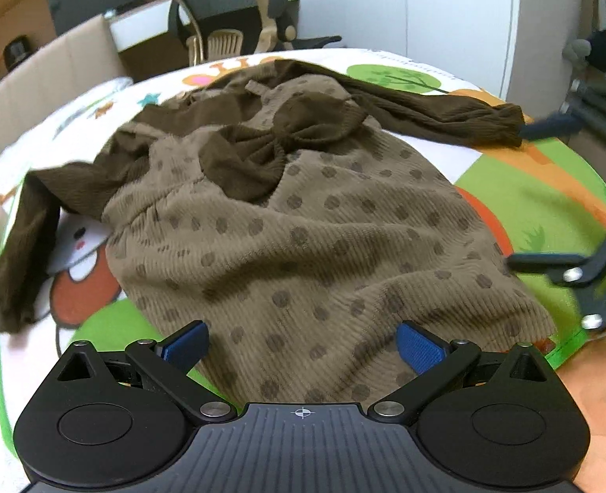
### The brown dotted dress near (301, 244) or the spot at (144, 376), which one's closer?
the spot at (144, 376)

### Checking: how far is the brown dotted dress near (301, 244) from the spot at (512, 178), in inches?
approximately 8 in

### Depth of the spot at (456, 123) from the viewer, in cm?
approximately 25 cm

